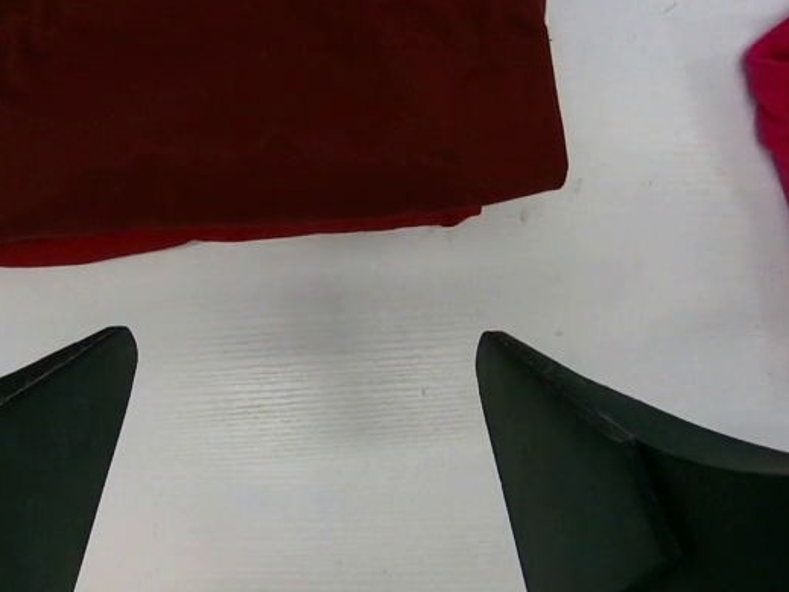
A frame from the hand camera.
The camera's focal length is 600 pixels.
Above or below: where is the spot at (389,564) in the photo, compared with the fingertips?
The spot at (389,564) appears below the fingertips in the photo.

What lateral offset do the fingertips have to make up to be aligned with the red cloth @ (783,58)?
Maybe 218 millimetres right.

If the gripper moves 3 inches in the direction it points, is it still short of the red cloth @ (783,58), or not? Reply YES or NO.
YES.

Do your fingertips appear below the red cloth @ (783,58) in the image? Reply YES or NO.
YES.

